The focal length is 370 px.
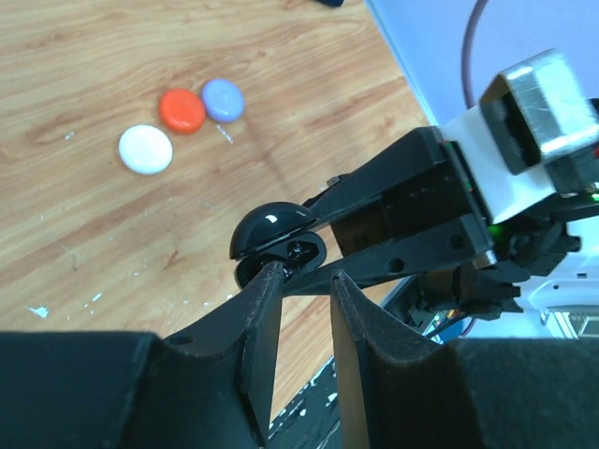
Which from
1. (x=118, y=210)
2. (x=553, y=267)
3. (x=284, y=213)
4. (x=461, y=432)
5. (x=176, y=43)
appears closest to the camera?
(x=461, y=432)

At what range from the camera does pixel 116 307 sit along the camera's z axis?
331 mm

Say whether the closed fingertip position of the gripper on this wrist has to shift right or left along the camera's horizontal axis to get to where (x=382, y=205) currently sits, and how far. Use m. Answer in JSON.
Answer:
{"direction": "right", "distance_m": 0.047}

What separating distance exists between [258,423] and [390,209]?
0.499 feet

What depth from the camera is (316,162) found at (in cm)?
49.4

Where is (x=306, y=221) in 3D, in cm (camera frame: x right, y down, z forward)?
(0.1, -0.3, 17.7)

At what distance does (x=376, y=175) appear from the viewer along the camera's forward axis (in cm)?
19.4

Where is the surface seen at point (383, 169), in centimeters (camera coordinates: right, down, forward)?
(4.1, -3.0, 19.2)

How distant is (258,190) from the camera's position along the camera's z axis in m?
0.436

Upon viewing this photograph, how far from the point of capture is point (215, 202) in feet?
1.324

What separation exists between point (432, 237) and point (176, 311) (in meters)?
0.271

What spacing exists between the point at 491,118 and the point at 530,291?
308 mm

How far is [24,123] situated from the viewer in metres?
0.319

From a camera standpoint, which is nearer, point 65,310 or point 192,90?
point 65,310

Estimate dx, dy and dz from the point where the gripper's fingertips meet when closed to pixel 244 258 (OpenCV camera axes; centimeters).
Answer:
(-2.8, -0.4, 2.7)

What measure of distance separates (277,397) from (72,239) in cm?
26.0

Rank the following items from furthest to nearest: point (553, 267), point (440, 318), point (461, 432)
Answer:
1. point (440, 318)
2. point (553, 267)
3. point (461, 432)

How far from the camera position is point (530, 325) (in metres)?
0.719

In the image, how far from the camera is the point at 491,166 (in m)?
0.182

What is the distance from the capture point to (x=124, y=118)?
36.7cm

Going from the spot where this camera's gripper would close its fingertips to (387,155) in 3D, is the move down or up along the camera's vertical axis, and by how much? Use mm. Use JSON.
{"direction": "up", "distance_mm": 56}

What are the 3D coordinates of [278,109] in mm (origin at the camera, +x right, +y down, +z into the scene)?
(-35, -154, 475)

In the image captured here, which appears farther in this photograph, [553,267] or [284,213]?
[553,267]

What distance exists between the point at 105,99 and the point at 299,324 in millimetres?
317

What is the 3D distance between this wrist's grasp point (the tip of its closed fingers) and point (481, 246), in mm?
90

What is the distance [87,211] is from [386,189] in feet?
0.918

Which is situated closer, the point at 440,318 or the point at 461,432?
the point at 461,432
